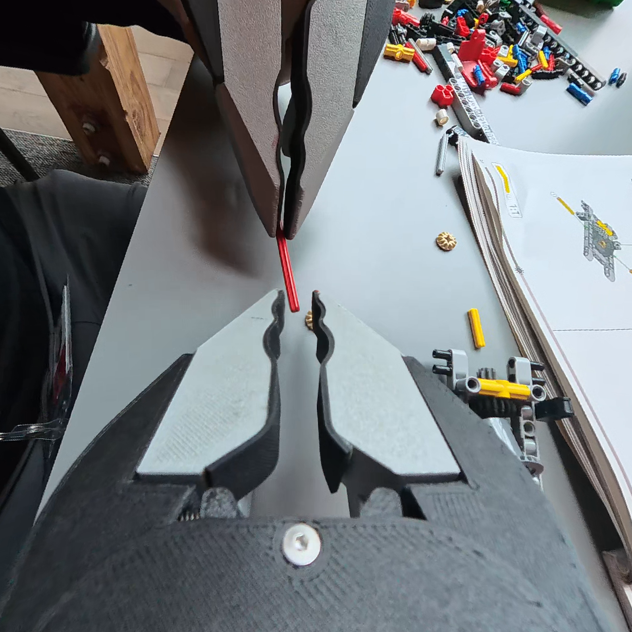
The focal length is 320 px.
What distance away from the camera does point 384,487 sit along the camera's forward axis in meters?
0.064

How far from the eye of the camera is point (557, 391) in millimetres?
180

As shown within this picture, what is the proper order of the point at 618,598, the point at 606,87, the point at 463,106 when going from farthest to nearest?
the point at 606,87
the point at 463,106
the point at 618,598

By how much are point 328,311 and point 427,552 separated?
7.9 centimetres

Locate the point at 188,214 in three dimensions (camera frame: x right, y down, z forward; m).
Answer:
(-0.075, -0.059, 0.184)

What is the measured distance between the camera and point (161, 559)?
46 millimetres

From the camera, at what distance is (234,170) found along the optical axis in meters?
0.203

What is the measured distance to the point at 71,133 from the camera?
0.861 metres

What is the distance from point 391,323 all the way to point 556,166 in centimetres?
20.6

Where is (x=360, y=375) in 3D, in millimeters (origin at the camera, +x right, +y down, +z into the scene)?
(12, 17, 89)

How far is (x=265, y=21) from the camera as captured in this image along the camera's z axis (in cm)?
12.7

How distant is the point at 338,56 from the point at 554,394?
0.198 meters

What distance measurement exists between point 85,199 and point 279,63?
0.274 m

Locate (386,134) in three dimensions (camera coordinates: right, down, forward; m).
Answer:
(0.051, -0.134, 0.244)

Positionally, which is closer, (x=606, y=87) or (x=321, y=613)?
(x=321, y=613)

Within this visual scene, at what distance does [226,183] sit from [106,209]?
19.0cm

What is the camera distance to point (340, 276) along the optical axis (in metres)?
0.189

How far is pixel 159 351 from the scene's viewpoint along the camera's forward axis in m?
0.151

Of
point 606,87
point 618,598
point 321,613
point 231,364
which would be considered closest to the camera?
point 321,613

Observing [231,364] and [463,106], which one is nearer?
[231,364]

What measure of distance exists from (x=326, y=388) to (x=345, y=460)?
0.021 m

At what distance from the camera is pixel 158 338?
0.505 ft

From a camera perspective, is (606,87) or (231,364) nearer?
(231,364)
